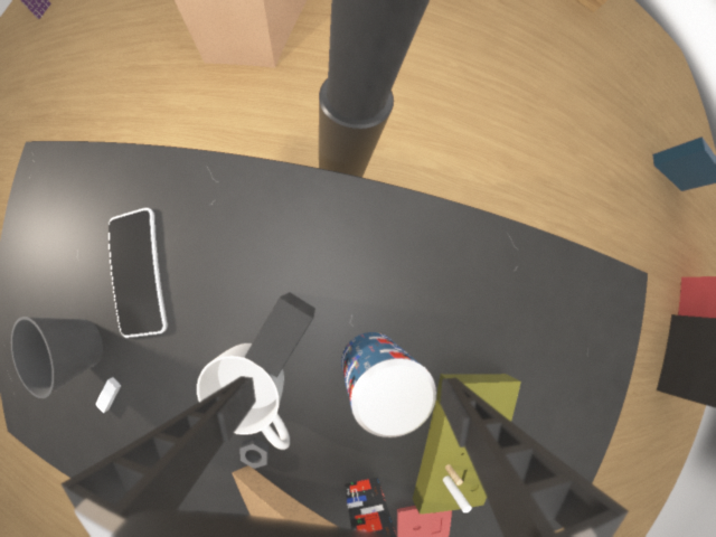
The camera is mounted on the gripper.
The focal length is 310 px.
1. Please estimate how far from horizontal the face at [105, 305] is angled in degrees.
0
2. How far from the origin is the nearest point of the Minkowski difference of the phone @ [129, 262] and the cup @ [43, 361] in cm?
4.2
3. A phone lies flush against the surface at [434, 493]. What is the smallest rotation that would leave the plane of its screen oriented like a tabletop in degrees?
0
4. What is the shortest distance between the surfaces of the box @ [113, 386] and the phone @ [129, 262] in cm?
6.7
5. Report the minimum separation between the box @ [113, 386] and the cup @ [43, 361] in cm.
2.8
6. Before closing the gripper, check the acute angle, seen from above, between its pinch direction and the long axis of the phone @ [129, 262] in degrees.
81
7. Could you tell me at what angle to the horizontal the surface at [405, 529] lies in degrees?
0
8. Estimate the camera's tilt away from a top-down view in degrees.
7
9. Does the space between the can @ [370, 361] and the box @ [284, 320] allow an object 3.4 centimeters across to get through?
yes
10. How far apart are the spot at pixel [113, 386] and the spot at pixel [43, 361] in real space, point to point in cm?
10.4
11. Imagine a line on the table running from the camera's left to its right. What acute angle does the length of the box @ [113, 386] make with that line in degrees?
51
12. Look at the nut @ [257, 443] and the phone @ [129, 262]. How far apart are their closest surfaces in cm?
16.1
